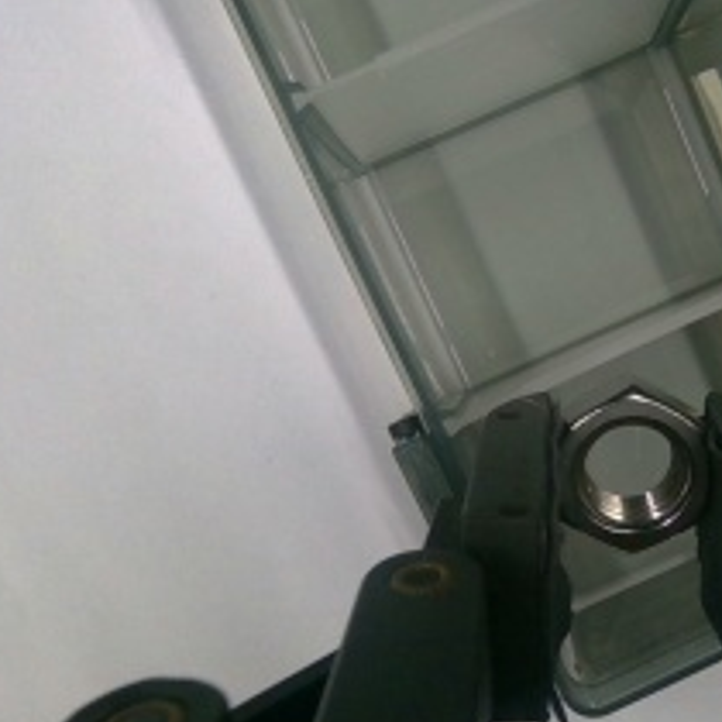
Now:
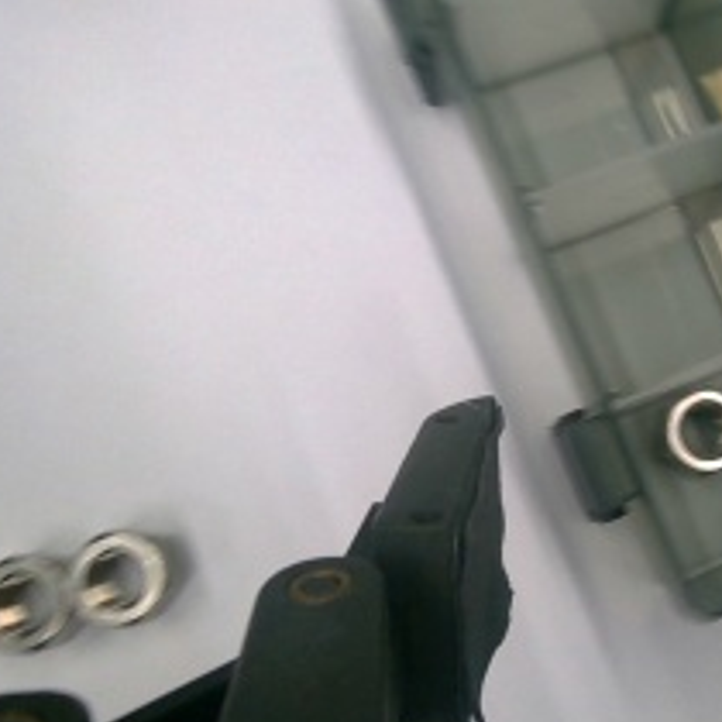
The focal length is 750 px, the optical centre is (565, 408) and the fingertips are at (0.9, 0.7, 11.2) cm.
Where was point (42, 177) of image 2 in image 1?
out of view
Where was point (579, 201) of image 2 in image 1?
[404, 90]
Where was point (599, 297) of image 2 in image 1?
[469, 225]
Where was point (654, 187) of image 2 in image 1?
[539, 57]
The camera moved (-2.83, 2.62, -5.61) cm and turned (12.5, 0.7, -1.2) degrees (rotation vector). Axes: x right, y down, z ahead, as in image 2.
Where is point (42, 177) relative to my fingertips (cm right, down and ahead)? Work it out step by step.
In image 1: out of view, so can't triangulate
Depth by eye ~ 19.1 cm
Right of the camera ~ -13.5 cm
Down from the camera ~ -6.0 cm
From the fingertips = (right, down, depth) - fingertips = (-13.5, -6.0, 19.1) - (0.9, 0.7, 11.2) = (-14.4, -6.7, 7.9) cm
Would the fingertips close on that exact spot? no
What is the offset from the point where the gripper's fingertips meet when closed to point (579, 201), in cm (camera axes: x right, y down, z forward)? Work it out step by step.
In image 1: (404, 90)
Lens distortion: small
Corrected for the turn = (404, 90) rotated by (-12.5, -0.7, 1.2) degrees = (410, 266)
Shift in x = 410 - 579 = -169 px
Pixels from centre = 410 - 565 = -155 px
Depth = (focal length * move right - pixels from centre * move ahead) / shift = (750 * (-2.83) - (-155) * (-5.61)) / (-169) = (-2122.5 - 869.55) / (-169) = -2992.05 / (-169) = 17.7 cm
Right of the camera = (x - centre x) * depth / focal length = (579 - 565) * 17.7 / 750 = 0.3 cm
Down from the camera = (y - centre y) * depth / focal length = (201 - 408) * 17.7 / 750 = -4.9 cm
From the fingertips = (right, down, depth) - fingertips = (0.3, -4.9, 17.7) - (0.9, 0.7, 11.2) = (-0.6, -5.6, 6.5) cm
Would the fingertips close on that exact spot? no
